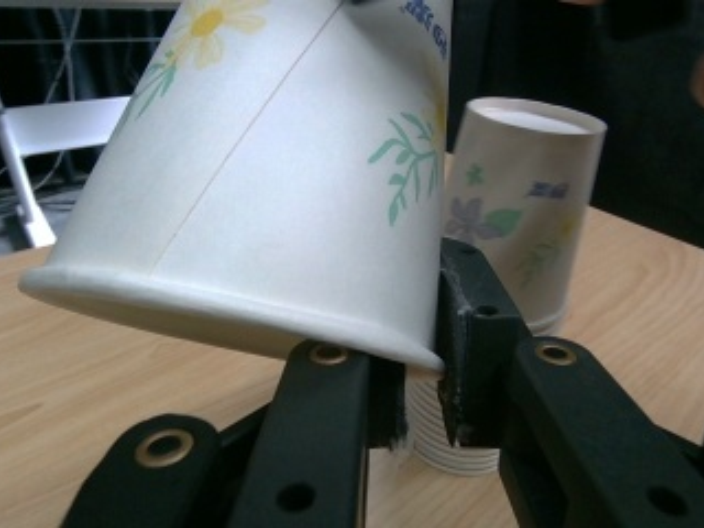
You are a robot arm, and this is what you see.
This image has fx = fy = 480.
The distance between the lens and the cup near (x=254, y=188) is 7.3 centimeters.
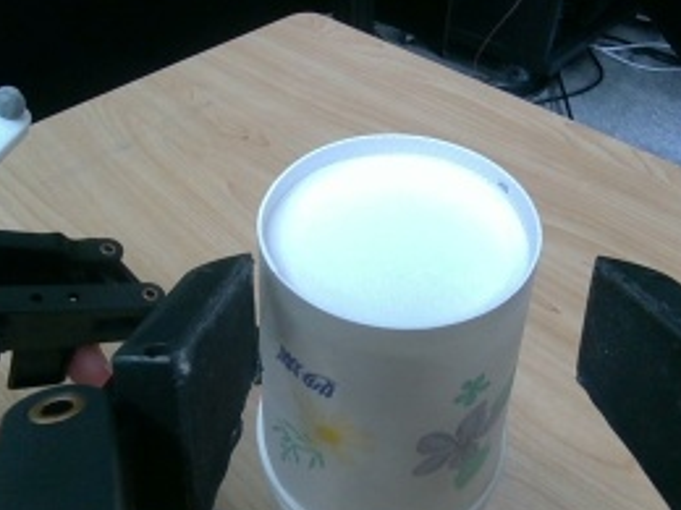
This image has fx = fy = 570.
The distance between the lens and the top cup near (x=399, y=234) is 9.5 centimeters.
